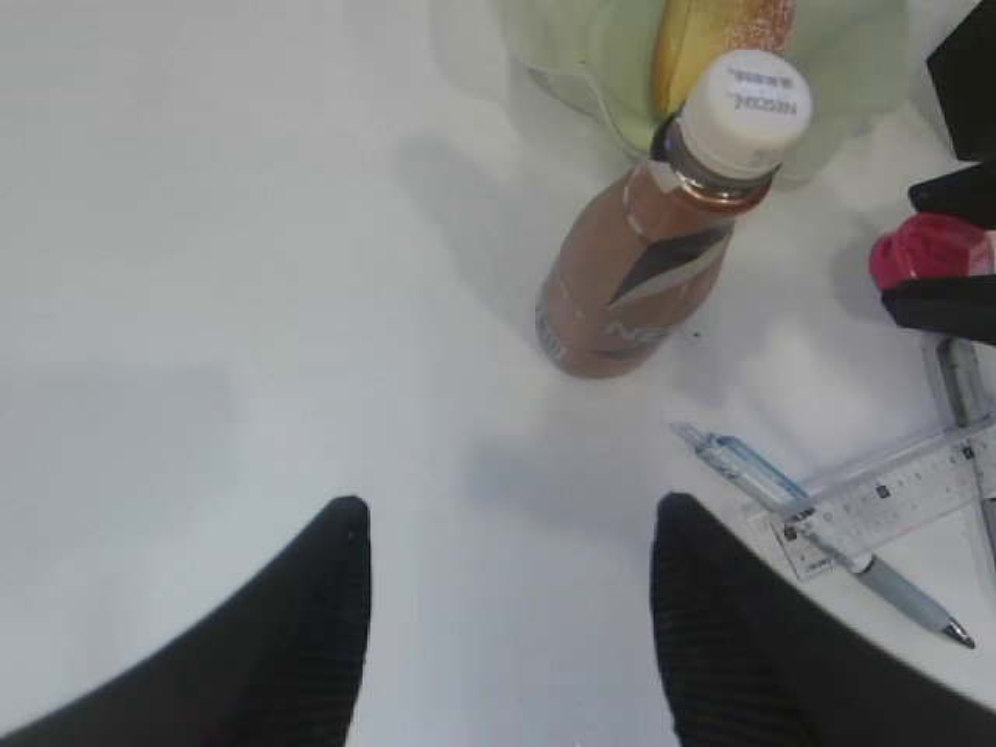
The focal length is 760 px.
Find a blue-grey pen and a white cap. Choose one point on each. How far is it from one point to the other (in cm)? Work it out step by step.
Blue-grey pen: at (727, 455), depth ~ 33.5 cm
White cap: at (749, 108), depth ~ 20.1 cm
Gap in the image plane ~ 11.4 cm
Depth gap = 33.5 - 20.1 = 13.4 cm
Straight-line distance = sqrt(gap in the image plane**2 + depth gap**2) = sqrt(11.4**2 + 13.4**2) = 17.6 cm
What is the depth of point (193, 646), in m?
0.08
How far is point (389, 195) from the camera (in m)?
0.37
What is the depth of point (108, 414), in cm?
30.9
